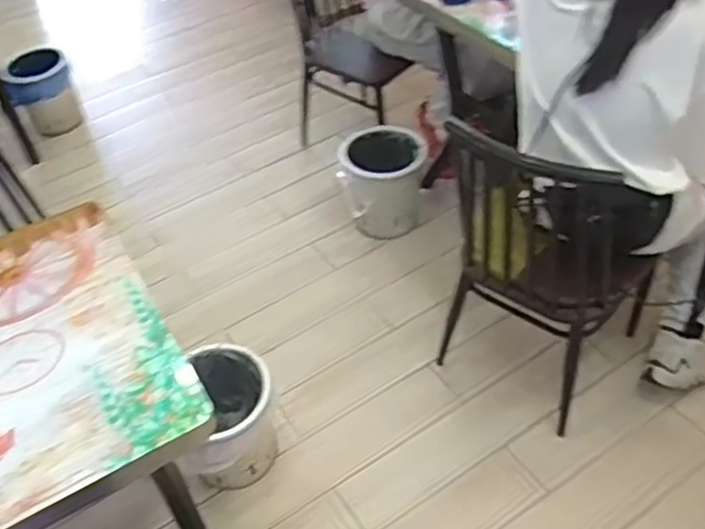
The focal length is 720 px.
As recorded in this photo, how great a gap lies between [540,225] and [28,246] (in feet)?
3.33

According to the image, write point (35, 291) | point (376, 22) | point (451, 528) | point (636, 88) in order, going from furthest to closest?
point (376, 22), point (451, 528), point (636, 88), point (35, 291)

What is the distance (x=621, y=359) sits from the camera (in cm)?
199.2

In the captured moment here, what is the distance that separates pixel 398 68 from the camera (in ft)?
7.86

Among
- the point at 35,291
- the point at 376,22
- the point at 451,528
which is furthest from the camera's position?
the point at 376,22

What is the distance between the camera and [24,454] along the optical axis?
1.03 meters

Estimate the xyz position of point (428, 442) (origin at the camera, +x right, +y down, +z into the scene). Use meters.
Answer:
(0.199, 0.467, 1.904)

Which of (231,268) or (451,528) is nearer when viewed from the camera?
(451,528)

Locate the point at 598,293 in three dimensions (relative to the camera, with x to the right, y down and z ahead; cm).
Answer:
(53.7, 6.3, 159.7)

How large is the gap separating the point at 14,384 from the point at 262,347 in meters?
1.20

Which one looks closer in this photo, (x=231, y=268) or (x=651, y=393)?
(x=651, y=393)

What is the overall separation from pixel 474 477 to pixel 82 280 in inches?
43.03

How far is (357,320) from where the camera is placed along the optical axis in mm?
2207

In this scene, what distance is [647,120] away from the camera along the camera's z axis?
1.41m

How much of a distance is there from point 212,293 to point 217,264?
0.11 metres

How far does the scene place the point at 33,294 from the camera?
1.25m

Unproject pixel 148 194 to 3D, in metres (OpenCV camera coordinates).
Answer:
(-0.721, -0.249, 2.520)

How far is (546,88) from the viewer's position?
1.43 meters

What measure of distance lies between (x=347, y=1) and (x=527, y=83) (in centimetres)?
120.4

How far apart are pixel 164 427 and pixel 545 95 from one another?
0.95 metres

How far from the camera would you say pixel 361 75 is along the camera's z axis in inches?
97.34

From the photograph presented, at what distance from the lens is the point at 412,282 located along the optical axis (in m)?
2.26

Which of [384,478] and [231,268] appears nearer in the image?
[384,478]
